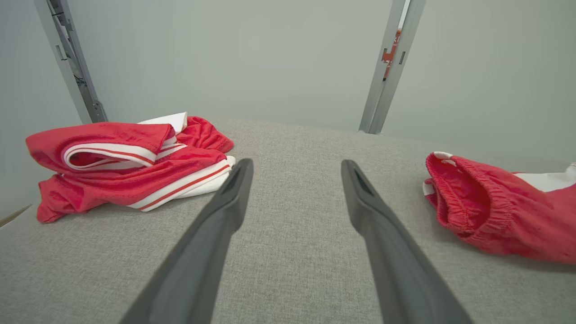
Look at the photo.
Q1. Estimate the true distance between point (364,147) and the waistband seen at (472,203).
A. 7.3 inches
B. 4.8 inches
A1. A. 7.3 inches

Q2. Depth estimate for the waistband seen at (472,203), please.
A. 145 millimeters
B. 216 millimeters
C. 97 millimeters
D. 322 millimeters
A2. B. 216 millimeters

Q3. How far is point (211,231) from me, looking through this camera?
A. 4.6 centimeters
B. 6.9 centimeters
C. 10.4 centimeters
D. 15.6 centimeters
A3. B. 6.9 centimeters

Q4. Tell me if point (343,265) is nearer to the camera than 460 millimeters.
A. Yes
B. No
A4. A. Yes

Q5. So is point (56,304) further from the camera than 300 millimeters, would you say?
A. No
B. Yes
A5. A. No

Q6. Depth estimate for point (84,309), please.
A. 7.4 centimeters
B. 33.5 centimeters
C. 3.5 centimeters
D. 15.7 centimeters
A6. D. 15.7 centimeters

